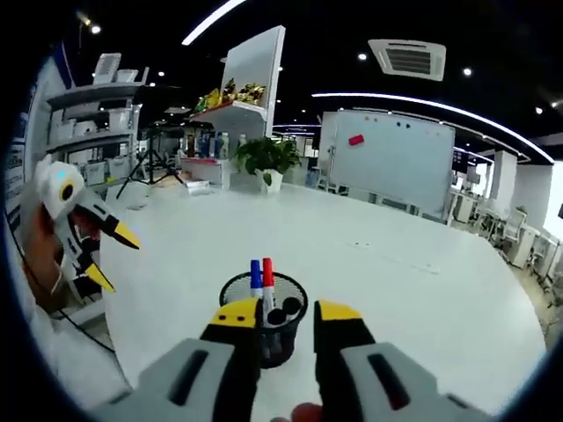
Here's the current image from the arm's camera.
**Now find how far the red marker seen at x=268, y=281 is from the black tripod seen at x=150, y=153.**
44.9in

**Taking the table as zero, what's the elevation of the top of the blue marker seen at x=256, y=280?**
4.4in

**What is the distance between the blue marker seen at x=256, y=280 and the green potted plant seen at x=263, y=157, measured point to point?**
31.2in

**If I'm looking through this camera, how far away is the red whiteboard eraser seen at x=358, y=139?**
47.3in

